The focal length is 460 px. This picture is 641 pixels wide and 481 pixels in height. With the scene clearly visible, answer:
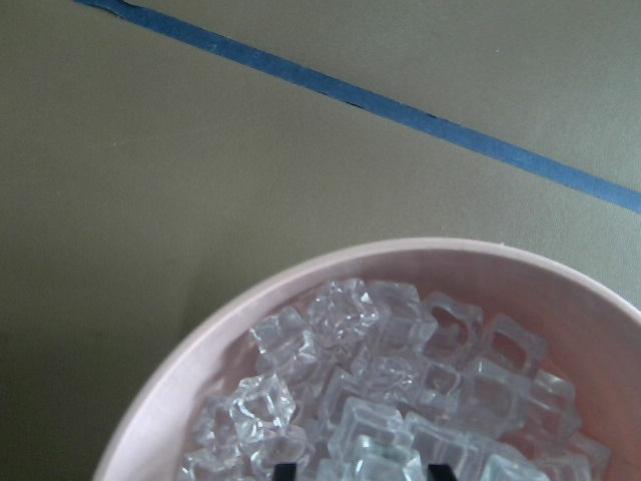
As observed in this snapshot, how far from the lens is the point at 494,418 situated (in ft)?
0.585

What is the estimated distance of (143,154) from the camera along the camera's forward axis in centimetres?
23.0

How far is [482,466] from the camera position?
0.544 ft

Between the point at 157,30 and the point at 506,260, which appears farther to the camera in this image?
the point at 157,30

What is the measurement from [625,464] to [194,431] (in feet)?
0.547

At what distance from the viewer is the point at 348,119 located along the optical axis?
23.5 centimetres

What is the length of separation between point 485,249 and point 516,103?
138mm

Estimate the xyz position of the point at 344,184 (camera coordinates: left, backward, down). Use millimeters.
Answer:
(-11, -233, -27)

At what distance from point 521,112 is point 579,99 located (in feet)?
0.107

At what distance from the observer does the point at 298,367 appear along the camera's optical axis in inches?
7.02

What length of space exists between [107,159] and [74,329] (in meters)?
0.084

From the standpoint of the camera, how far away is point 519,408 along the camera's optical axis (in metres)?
0.180

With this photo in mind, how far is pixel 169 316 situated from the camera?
226mm

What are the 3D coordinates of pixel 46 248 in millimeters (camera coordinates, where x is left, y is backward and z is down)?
(134, -225, 4)

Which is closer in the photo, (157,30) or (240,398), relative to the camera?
(240,398)

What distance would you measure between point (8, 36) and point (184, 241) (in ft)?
0.444

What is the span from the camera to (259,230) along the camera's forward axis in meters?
0.231

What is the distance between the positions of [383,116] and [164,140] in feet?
0.362

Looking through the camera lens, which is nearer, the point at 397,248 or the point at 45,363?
the point at 397,248

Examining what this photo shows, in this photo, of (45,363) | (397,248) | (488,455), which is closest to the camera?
(397,248)

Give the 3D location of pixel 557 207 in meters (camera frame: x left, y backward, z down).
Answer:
(-0.121, -0.238, -0.016)

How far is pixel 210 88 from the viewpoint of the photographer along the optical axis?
0.233 m

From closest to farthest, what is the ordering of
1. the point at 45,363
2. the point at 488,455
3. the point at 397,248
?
the point at 397,248, the point at 488,455, the point at 45,363
